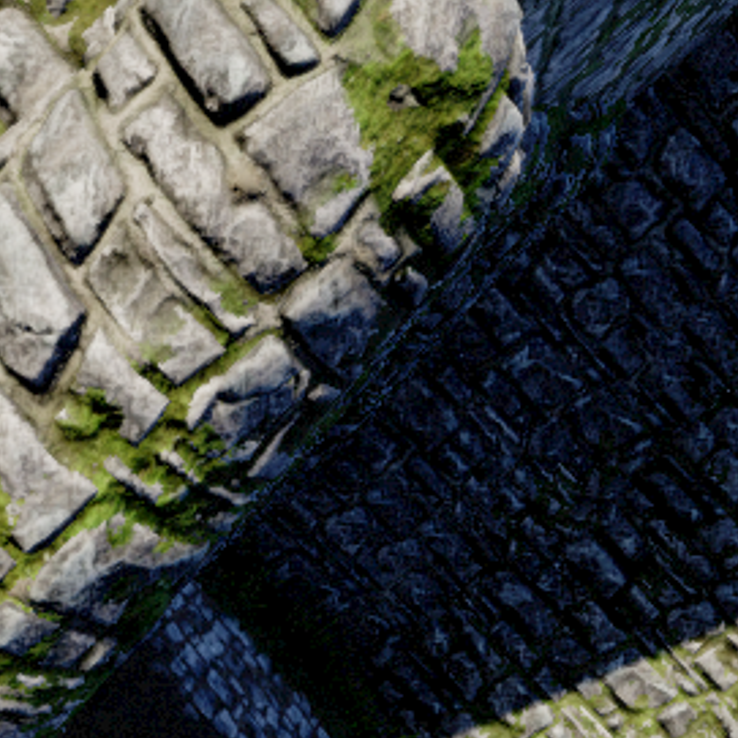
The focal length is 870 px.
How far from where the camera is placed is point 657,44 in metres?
8.47

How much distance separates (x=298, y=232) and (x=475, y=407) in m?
8.33

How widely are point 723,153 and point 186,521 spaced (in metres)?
9.84

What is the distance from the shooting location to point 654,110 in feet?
37.1

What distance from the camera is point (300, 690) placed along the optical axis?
9904 millimetres

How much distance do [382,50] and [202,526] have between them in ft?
5.67

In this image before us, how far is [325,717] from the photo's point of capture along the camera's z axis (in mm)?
9995

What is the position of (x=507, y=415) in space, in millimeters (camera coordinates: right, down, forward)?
(1572, 656, 11271)

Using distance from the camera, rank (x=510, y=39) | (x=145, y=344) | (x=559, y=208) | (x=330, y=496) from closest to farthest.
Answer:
(x=145, y=344) < (x=510, y=39) < (x=559, y=208) < (x=330, y=496)

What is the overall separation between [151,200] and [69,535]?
1.17 meters

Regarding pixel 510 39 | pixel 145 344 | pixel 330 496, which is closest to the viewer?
pixel 145 344

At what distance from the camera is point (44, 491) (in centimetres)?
285

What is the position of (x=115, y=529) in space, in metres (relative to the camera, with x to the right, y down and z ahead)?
(-0.91, 0.58, 3.02)

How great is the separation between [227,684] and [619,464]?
18.5 feet

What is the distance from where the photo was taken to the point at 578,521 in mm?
11451

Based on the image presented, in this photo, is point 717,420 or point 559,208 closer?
point 559,208

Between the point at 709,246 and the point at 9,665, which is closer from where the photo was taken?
the point at 9,665

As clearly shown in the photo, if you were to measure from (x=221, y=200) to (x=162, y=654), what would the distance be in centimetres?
601

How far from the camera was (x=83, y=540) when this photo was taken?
2941 mm

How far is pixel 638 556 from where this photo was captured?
1145cm

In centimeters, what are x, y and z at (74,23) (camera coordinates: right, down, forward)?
(-105, -119, 320)

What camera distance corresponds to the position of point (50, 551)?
2919 millimetres

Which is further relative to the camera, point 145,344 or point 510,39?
point 510,39
